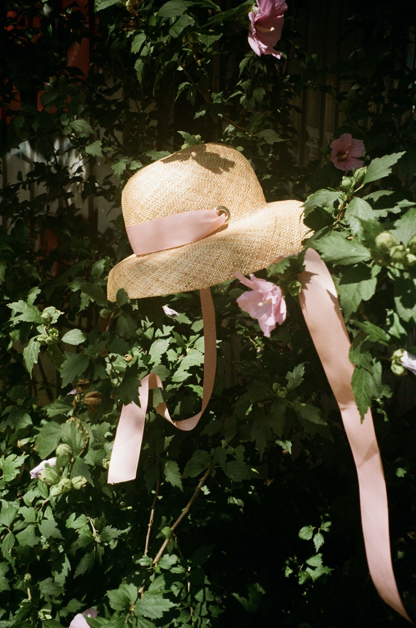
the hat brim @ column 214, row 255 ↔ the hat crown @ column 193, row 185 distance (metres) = 0.182
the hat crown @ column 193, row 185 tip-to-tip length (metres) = 0.220
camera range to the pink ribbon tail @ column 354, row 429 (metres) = 0.650
